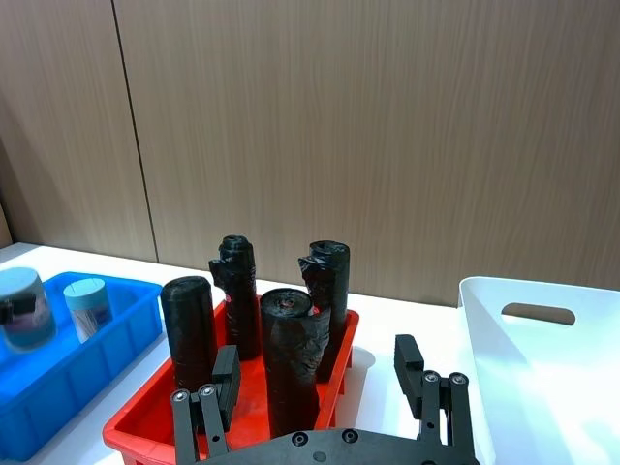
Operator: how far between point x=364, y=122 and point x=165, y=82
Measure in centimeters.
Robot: About 33.6 centimeters.
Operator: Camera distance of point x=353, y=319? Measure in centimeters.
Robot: 45.7 centimeters from the camera.
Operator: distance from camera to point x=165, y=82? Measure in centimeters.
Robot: 62.2 centimeters from the camera.
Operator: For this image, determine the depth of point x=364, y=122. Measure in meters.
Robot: Estimated at 0.545 meters.
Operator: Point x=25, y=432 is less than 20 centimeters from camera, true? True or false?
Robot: False.
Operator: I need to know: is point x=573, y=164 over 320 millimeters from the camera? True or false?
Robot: True.
